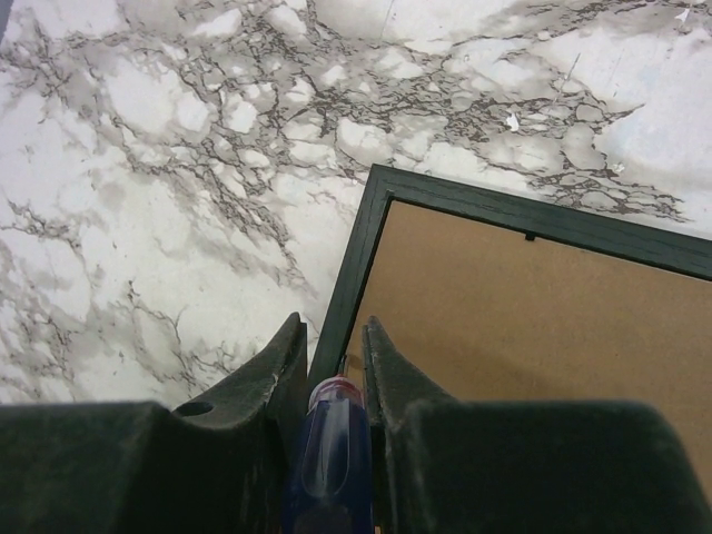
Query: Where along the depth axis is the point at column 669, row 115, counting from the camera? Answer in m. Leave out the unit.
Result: 0.20
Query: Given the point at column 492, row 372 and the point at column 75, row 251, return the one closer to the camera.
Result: point at column 492, row 372
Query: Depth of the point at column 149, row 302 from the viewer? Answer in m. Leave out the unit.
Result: 0.31
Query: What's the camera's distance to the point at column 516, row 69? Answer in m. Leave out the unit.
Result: 0.23
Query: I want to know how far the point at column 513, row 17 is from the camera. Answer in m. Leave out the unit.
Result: 0.23
